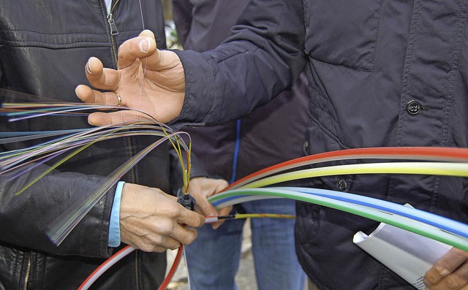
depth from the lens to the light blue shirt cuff About 101.2cm.
